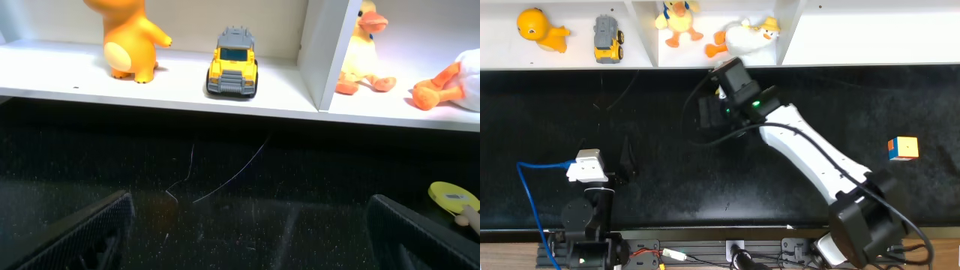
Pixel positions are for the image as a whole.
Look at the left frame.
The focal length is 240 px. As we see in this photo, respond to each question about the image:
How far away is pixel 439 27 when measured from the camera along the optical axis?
1.200ft

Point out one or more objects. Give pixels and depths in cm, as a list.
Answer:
- drum [454,196]: 30.6 cm

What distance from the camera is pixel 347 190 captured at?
1.033 feet

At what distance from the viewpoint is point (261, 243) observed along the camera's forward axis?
248 millimetres

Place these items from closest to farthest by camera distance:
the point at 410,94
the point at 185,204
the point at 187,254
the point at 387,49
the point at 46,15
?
the point at 187,254
the point at 185,204
the point at 410,94
the point at 387,49
the point at 46,15

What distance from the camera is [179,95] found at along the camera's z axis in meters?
0.305

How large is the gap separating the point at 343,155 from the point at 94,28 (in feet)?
1.595

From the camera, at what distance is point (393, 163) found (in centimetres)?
36.8

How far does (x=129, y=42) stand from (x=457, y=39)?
482mm

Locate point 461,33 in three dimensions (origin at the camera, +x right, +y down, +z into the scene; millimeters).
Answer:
(348, -157, 370)

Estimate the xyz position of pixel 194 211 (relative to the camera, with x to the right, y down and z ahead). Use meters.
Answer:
(-0.044, 0.086, 0.274)

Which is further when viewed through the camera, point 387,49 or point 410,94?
point 387,49

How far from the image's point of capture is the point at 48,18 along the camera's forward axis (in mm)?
436

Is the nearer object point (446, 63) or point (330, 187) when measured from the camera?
point (330, 187)

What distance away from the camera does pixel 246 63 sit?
282 mm

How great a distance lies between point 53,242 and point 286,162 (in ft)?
1.038

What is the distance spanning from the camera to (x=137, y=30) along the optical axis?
0.297 meters

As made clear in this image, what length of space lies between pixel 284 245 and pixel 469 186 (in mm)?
292
